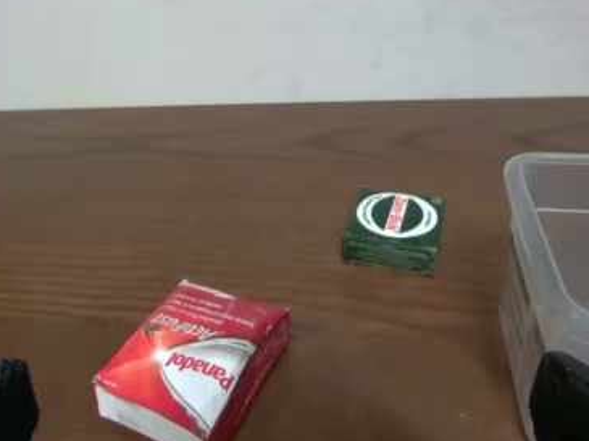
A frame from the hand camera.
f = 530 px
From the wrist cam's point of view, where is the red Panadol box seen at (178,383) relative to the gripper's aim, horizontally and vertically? 44 mm to the left; 120 mm down.
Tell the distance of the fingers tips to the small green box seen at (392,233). 270 mm.
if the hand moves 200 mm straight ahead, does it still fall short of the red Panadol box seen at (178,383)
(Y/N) N.
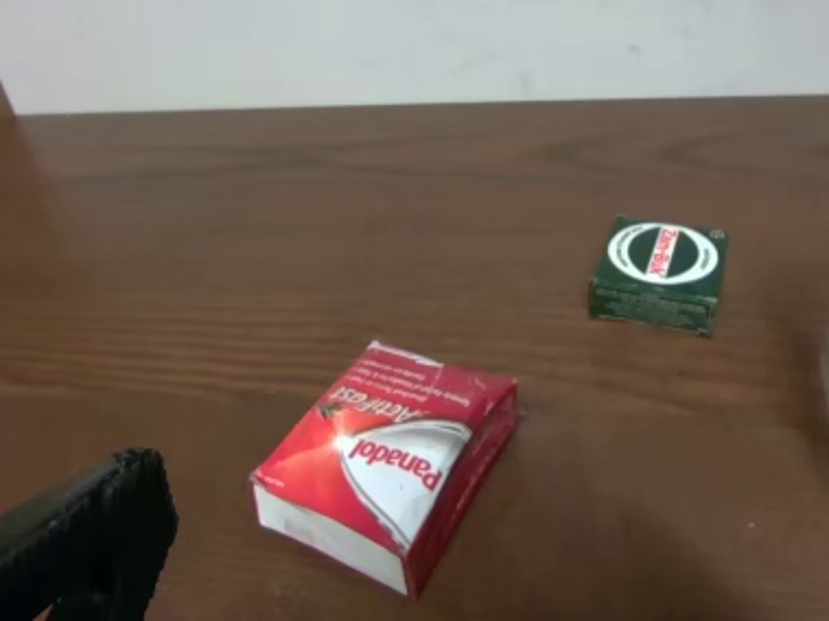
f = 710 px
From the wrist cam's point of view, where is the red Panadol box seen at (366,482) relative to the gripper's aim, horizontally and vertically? 44 mm to the left; 120 mm down.
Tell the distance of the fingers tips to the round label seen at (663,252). 289 mm.
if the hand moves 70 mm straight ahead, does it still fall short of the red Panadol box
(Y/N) Y.
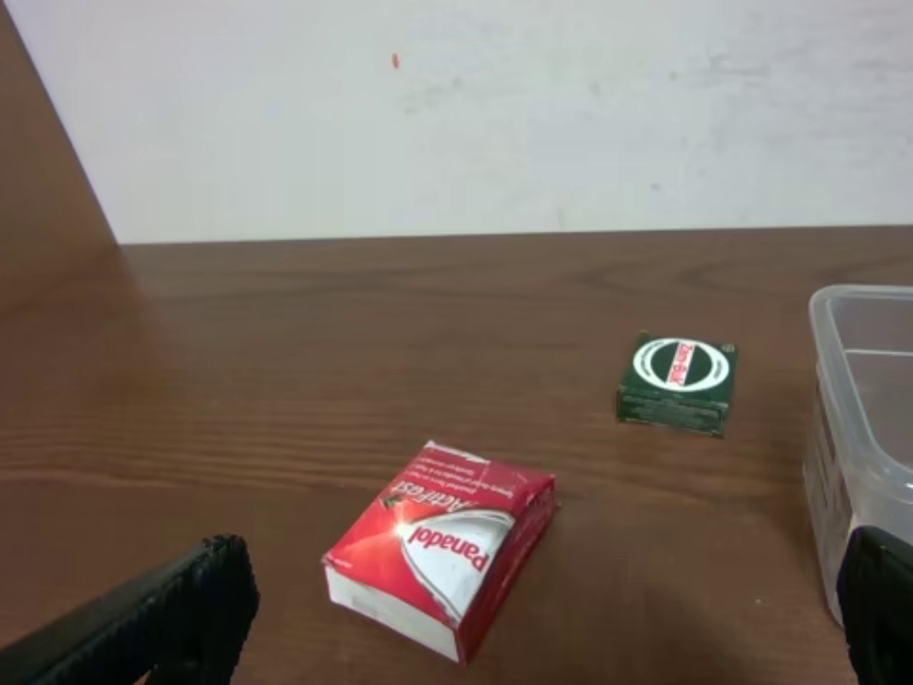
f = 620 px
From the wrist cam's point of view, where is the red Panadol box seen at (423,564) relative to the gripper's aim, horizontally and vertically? 44 mm to the left; 120 mm down.
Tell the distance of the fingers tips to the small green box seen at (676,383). 273 mm.
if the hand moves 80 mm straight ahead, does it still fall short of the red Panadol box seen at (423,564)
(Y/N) Y.
